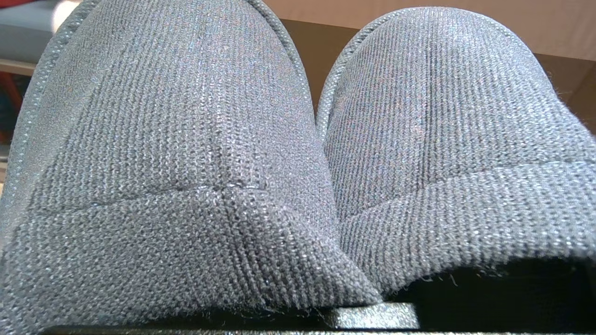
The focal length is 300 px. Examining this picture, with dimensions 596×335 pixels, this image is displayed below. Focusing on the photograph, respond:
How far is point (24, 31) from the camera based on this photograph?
651 mm

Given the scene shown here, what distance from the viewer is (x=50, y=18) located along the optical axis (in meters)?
0.63

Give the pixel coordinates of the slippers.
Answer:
[186, 139]

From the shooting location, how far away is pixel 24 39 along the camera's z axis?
0.66m
